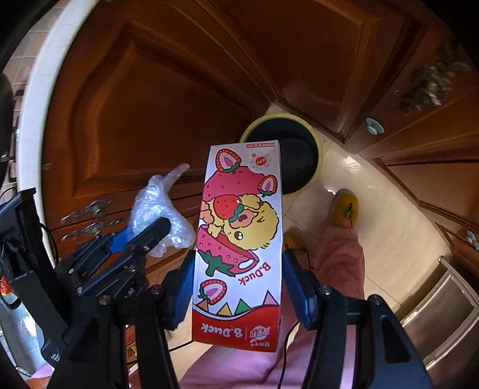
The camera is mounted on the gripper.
Give the depth of the tall red-and-white strawberry-print carton relative to the camera.
1: 96 millimetres
2: 51 millimetres
1
For a two-finger grasp, how wide is the tall red-and-white strawberry-print carton?
1: 30 millimetres
2: 52 millimetres
2
